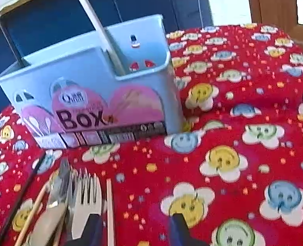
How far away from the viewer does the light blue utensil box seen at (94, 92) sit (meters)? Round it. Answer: 0.22m
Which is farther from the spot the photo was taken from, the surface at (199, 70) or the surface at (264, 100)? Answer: the surface at (199, 70)
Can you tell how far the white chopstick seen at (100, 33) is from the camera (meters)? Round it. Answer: 0.24m
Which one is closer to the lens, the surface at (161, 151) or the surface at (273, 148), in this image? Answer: the surface at (273, 148)
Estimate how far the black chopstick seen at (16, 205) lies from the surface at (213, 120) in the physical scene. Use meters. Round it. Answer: 0.23m
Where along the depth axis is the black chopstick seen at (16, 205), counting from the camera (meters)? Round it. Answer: 0.21m
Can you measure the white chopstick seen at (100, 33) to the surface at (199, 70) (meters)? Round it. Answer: 0.15m
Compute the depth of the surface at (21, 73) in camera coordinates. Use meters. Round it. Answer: 0.22m
